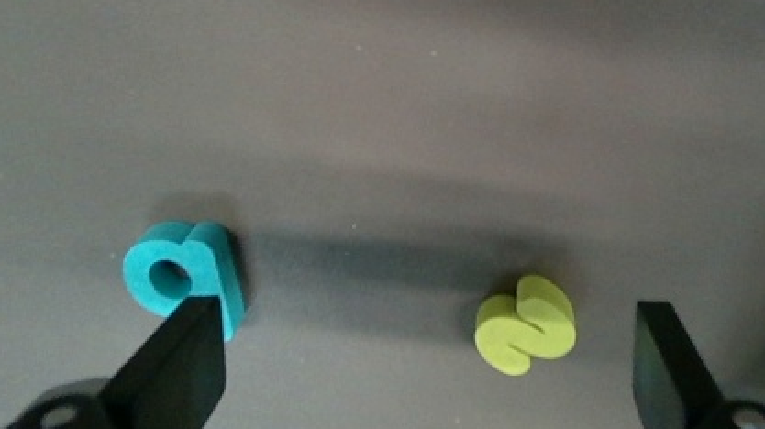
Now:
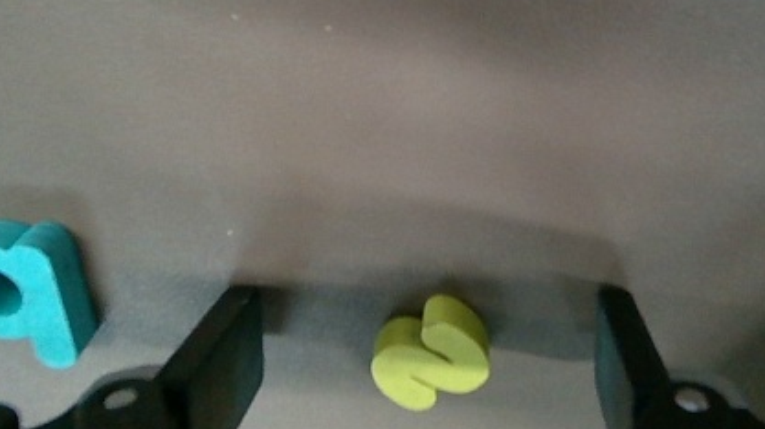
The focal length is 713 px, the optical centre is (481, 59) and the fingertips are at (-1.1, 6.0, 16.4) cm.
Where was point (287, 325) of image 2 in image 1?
[401, 304]
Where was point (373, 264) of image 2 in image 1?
[472, 248]
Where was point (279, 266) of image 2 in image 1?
[395, 253]
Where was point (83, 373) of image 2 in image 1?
[234, 349]
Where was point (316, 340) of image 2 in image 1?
[426, 316]
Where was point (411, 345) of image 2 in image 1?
[508, 317]
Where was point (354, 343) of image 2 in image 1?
[459, 318]
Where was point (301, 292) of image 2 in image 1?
[413, 274]
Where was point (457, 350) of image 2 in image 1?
[548, 321]
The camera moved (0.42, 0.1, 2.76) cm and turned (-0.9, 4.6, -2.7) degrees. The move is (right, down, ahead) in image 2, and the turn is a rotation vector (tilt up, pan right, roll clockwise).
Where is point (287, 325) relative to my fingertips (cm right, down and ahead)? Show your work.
Same point in image 1: (401, 304)
Lens distortion: small
With the camera's turn undone = (401, 304) rotated by (0.9, -4.6, 2.7) degrees = (332, 289)
Disparity in x = 332 − 287 = 45 px
Pixels from centre = 332 − 481 = -149 px
Depth = (focal length × move right − pixels from centre × move ahead) / disparity = (713 × 0.42 − (-149) × 2.76) / 45 = (299.46 − (-411.24)) / 45 = 710.7 / 45 = 15.8 cm
Right of the camera = (x − centre x) × depth / focal length = (287 − 481) × 15.8 / 713 = -4.3 cm
Down from the camera = (y − centre y) × depth / focal length = (325 − 59) × 15.8 / 713 = 5.9 cm
From the fingertips = (right, down, depth) − fingertips = (-4.3, 5.9, 15.8) − (-1.1, 6.0, 16.4) = (-3.2, -0.1, -0.6) cm
If I closed now, would that point be between the fingertips? maybe
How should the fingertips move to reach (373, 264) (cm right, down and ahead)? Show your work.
Same point in image 1: (472, 248)
Lens distortion: small
With the camera's turn undone = (472, 248) rotated by (0.9, -4.6, 2.7) degrees = (406, 235)
Disparity in x = 406 − 373 = 33 px
Pixels from centre = 406 − 481 = -75 px
Depth = (focal length × move right − pixels from centre × move ahead) / disparity = (713 × 0.42 − (-75) × 2.76) / 33 = (299.46 − (-207)) / 33 = 506.46 / 33 = 15.3 cm
Right of the camera = (x − centre x) × depth / focal length = (373 − 481) × 15.3 / 713 = -2.3 cm
Down from the camera = (y − centre y) × depth / focal length = (264 − 59) × 15.3 / 713 = 4.4 cm
From the fingertips = (right, down, depth) − fingertips = (-2.3, 4.4, 15.3) − (-1.1, 6.0, 16.4) = (-1.2, -1.6, -1.1) cm
If I closed now, would that point be between the fingertips? maybe
